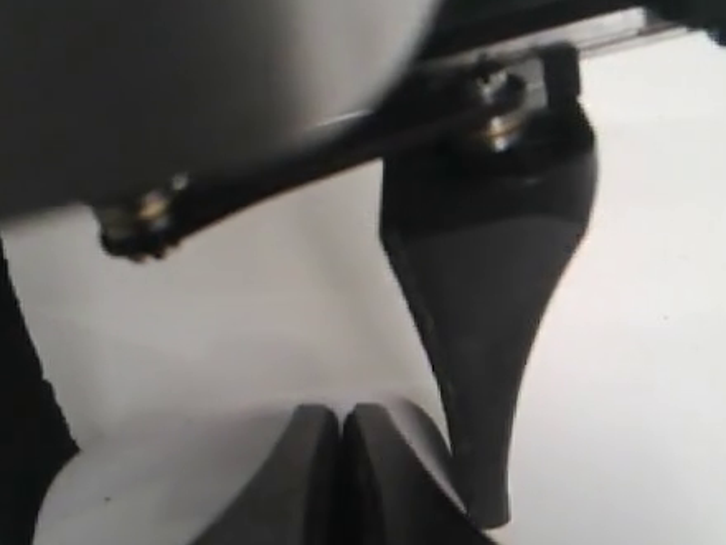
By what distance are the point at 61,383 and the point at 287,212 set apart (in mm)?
66

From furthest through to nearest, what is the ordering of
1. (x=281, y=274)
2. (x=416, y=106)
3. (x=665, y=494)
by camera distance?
1. (x=281, y=274)
2. (x=665, y=494)
3. (x=416, y=106)

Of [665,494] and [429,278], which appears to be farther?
[665,494]

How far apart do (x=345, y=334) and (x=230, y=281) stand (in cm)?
3.1

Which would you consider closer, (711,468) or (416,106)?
(416,106)

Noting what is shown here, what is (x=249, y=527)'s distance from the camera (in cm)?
8.0

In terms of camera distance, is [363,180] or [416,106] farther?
[363,180]

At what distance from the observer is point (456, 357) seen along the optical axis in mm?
107

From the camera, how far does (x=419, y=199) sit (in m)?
0.09

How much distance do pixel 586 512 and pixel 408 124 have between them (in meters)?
0.10

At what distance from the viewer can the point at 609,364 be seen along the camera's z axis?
0.17 metres

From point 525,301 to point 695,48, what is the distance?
0.16 meters

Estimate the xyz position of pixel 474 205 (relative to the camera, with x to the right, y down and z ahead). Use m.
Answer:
(0.012, -0.007, 0.090)

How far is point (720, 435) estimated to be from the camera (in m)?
0.17

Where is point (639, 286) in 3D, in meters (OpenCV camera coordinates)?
(0.061, 0.003, 0.185)

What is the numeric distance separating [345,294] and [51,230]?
7.7 cm

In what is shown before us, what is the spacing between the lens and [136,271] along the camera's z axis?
0.19m

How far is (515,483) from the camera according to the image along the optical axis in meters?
0.16

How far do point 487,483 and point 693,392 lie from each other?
6.2 centimetres

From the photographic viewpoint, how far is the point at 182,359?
17.9 cm

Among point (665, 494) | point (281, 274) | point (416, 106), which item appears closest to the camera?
point (416, 106)

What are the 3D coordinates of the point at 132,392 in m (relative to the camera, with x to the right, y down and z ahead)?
(-0.050, 0.026, 0.176)

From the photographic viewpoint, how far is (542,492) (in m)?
0.16
